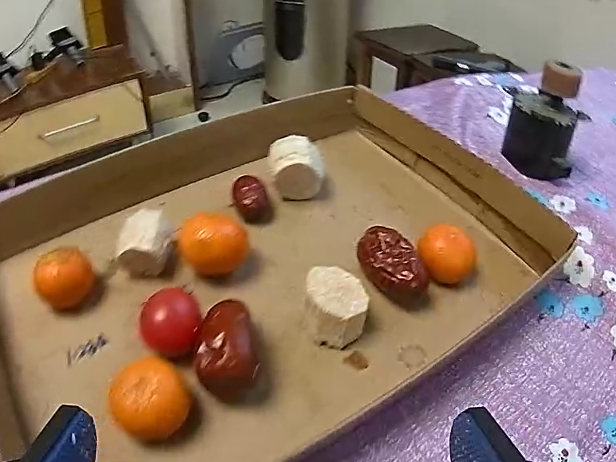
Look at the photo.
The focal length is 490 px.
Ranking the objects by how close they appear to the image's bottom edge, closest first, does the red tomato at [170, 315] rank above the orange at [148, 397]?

no

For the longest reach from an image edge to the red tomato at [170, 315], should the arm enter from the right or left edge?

right

